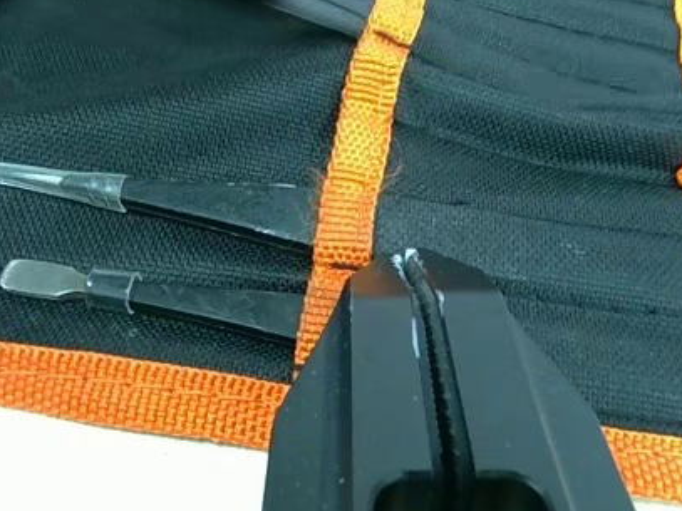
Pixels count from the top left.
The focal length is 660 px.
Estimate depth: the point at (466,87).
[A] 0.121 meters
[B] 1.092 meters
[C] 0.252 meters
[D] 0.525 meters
A

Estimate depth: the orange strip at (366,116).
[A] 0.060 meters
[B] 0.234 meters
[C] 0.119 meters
C

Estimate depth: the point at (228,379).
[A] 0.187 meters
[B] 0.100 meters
B

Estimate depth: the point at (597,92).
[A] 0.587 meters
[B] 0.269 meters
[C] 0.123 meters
C

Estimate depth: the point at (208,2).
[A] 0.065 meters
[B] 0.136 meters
B

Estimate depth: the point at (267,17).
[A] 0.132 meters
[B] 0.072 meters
A

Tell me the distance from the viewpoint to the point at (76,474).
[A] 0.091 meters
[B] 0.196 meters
A

